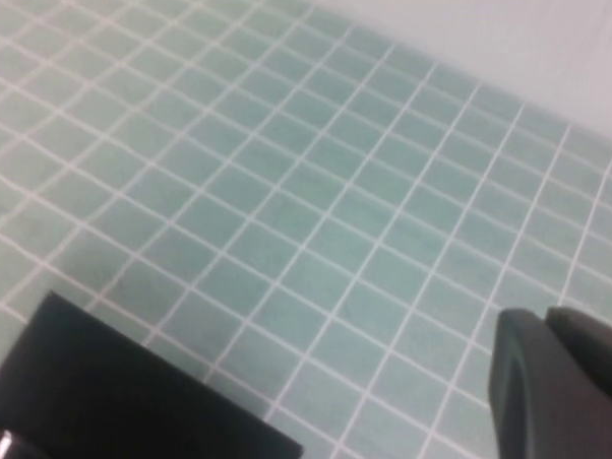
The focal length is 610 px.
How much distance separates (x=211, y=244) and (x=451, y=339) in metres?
0.190

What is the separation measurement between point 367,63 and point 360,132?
101 millimetres

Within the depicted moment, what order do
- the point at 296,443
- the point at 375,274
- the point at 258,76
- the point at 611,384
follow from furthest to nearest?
the point at 258,76
the point at 375,274
the point at 296,443
the point at 611,384

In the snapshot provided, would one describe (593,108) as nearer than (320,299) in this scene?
No

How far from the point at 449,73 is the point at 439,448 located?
0.387m

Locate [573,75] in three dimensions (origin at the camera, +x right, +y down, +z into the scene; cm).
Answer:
(24.8, -14.3, 57.5)

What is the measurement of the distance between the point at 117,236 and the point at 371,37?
13.85 inches

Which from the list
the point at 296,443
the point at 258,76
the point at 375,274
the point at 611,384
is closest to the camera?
the point at 611,384

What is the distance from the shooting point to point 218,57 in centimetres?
58.8

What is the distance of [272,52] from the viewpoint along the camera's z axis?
605mm

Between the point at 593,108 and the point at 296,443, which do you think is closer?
the point at 296,443

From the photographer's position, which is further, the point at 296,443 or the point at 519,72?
the point at 519,72

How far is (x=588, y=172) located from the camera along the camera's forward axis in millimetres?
573

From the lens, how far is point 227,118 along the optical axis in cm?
54.1

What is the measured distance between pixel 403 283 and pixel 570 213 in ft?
0.594

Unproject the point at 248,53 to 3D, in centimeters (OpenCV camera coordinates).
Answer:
(-5.6, -17.1, 59.8)

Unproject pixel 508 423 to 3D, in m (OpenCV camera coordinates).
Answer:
(0.036, 0.035, 0.110)

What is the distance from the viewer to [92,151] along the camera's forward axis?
1.619 ft

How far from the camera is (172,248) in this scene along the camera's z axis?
45.2cm

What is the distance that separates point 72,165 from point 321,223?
0.201 m

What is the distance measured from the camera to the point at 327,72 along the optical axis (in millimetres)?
600

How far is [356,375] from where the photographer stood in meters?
0.415

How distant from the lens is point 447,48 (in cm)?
61.7
